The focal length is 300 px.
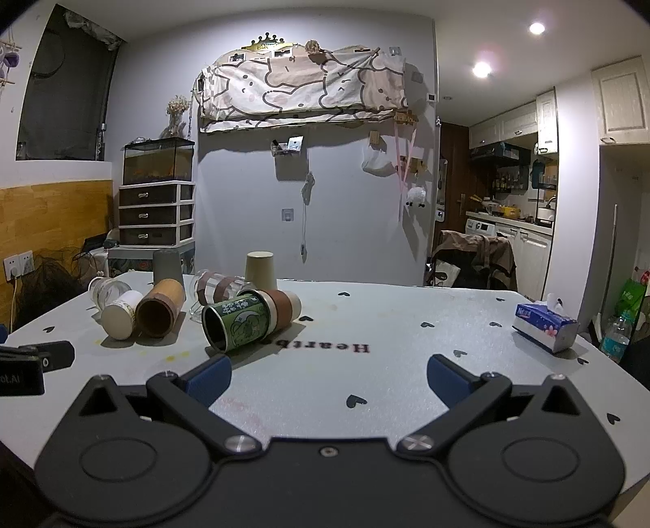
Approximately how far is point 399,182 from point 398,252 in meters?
0.327

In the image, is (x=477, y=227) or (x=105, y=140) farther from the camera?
(x=477, y=227)

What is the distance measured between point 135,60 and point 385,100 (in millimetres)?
1459

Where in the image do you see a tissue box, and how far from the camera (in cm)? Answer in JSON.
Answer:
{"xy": [546, 327], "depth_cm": 45.2}

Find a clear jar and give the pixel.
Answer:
[105, 291]

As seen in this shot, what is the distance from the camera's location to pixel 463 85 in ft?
6.262

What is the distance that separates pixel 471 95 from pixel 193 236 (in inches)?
96.95

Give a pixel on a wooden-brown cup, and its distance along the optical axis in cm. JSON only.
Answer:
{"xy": [159, 312], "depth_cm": 48.1}

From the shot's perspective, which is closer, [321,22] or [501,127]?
[321,22]

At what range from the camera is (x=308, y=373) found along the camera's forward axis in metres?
0.406

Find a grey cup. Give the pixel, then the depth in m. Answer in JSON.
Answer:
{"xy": [167, 264], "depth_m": 0.581}

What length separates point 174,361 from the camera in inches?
15.55

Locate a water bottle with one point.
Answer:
(617,337)

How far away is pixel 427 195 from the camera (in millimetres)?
1324

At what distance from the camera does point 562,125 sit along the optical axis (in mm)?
1437

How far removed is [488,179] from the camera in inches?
127.47

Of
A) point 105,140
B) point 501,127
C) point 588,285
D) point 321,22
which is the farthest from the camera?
point 501,127

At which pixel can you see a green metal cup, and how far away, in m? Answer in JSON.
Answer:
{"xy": [235, 322], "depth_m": 0.417}

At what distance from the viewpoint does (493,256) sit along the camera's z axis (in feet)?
4.454

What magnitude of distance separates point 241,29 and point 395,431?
175.0cm

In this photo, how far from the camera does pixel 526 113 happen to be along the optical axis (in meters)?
1.900

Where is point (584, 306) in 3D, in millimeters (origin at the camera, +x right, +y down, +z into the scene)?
(1573, 152, 1395)

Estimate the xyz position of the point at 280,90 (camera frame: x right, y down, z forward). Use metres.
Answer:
(-0.237, -0.881, 1.180)
